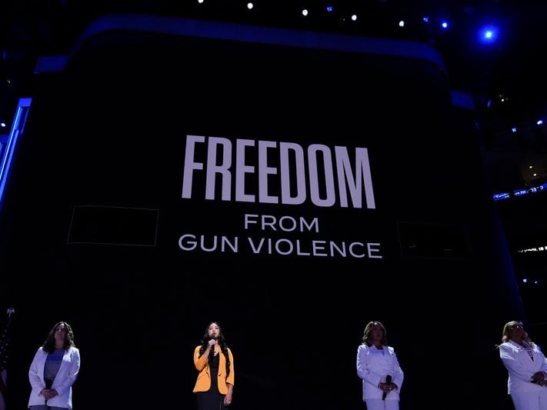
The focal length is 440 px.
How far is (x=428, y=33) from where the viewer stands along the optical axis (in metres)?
7.23

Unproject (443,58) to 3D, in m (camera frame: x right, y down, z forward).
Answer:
(2.92, -2.51, 7.61)

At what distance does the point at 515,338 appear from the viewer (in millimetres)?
4232

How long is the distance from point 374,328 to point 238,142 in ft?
9.93

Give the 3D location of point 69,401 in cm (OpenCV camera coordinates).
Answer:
(-185, 179, 405)

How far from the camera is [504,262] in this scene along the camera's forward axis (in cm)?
601

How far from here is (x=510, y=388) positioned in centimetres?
406

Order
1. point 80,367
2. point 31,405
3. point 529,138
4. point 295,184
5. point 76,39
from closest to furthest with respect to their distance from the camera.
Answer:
point 31,405
point 80,367
point 295,184
point 76,39
point 529,138

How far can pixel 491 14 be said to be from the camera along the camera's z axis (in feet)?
22.6

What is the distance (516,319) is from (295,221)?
121 inches

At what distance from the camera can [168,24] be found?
6782 mm

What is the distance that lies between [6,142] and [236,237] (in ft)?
13.5

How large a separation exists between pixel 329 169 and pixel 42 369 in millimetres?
4020

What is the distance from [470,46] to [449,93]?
2.81 ft

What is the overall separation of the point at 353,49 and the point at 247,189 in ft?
10.2

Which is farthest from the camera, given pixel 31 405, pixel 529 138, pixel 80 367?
pixel 529 138

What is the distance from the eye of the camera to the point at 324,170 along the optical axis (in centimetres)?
606

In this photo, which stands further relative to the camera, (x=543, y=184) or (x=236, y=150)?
(x=543, y=184)

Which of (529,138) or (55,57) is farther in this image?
(529,138)

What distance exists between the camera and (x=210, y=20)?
6891mm

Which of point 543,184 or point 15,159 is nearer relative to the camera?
point 15,159

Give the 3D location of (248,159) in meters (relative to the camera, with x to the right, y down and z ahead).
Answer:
(-0.34, -0.61, 5.97)

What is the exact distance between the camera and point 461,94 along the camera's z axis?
762 centimetres
